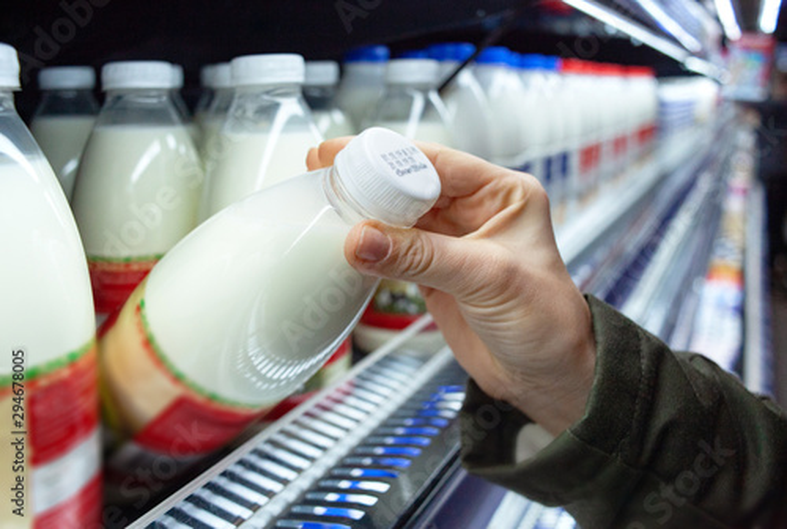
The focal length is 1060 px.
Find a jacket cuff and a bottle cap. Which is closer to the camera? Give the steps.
Jacket cuff: pixel (581, 438), depth ≈ 50.5 cm
Bottle cap: pixel (389, 177), depth ≈ 41.6 cm
Compare the depths: 41.6 < 50.5
Answer: bottle cap
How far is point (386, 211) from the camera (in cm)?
42.5
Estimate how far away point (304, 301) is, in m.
0.453
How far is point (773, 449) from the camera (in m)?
0.527
